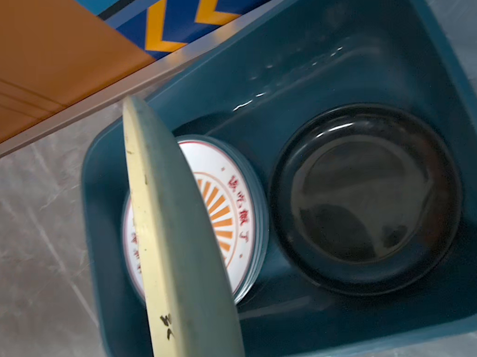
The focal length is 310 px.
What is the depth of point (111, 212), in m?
0.366
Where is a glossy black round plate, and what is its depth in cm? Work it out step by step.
Pixel: (364, 185)
Opposite edges: (337, 108), (394, 290)
Apparent size = sqrt((394 - 337)**2 + (290 - 108)**2) = 191 px
Actual size ~ 14.6 cm
Depth = focal length * actual size / apparent size = 310 * 14.6 / 191 = 23.7 cm
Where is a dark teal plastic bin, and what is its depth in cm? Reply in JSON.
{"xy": [349, 43], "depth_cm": 27.4}
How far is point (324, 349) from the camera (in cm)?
21.2
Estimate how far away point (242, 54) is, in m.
0.278
